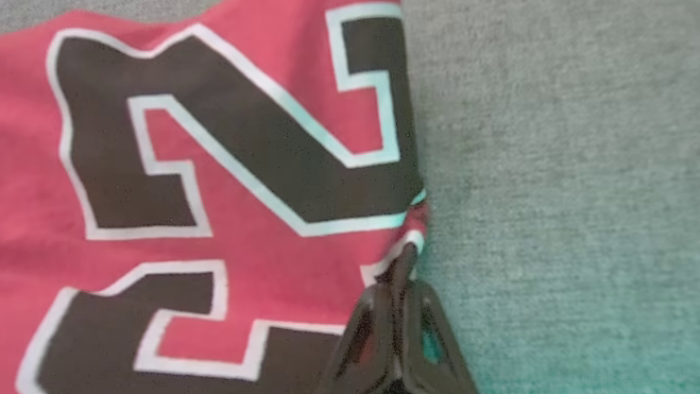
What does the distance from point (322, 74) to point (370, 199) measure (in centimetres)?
2.4

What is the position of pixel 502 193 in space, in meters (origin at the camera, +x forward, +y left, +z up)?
(0.108, -0.032, 0.001)

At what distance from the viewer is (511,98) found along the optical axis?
116 mm

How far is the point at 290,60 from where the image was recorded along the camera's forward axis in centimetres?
9.9

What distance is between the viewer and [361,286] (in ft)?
0.321

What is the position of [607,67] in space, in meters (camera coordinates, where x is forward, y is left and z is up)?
(0.111, -0.055, 0.028)

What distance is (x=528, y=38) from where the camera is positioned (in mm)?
120

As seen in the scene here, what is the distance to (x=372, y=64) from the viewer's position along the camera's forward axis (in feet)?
0.324

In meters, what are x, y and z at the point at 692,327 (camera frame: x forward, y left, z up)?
(0.088, -0.062, -0.023)

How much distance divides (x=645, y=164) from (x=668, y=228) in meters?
0.014

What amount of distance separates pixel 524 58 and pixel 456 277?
5.2cm

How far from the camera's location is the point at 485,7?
12.7 centimetres

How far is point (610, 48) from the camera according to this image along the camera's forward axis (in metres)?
0.113

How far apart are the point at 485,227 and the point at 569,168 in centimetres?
2.1

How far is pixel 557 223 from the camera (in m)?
0.102

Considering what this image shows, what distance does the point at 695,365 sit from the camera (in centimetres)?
8.5

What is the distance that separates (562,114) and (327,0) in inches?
2.10
